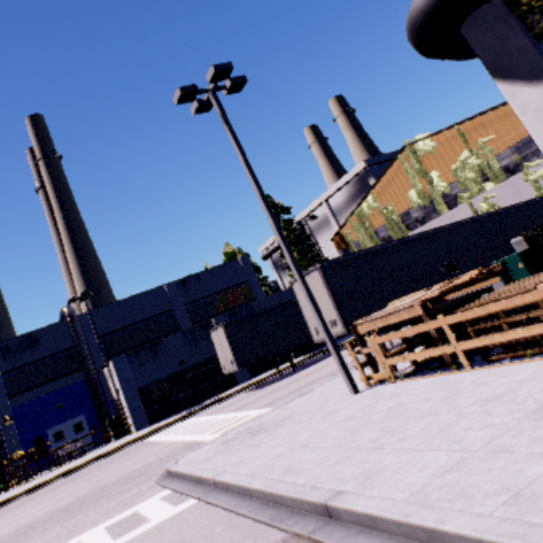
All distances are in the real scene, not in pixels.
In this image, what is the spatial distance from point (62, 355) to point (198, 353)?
12.4 meters

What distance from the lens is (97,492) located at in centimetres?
1862

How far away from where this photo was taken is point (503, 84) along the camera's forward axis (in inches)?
389

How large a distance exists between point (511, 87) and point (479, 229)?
53.5 feet

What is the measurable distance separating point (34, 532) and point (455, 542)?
48.5ft

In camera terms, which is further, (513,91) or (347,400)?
(347,400)

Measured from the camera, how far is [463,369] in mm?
12079

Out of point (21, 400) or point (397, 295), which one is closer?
point (397, 295)

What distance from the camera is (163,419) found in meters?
35.8

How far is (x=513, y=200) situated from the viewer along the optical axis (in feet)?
100

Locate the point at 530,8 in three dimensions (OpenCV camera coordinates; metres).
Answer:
(4.40, -4.58, 9.01)

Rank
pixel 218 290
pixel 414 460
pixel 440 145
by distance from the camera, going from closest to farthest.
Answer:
pixel 414 460 → pixel 440 145 → pixel 218 290

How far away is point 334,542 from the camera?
6.74 m

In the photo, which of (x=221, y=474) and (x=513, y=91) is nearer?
(x=513, y=91)

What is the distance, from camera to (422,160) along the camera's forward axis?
34.7m

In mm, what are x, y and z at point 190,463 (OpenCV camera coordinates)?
(-2321, 5059, 14741)

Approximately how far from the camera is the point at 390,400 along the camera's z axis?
12068 millimetres

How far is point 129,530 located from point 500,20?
491 inches

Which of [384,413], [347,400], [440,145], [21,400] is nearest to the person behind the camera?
[384,413]

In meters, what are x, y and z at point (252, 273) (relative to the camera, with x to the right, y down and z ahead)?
(-2.22, -0.19, 50.74)

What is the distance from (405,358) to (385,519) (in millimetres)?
7097

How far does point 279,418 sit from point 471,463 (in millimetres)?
9618

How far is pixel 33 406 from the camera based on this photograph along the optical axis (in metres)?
40.0
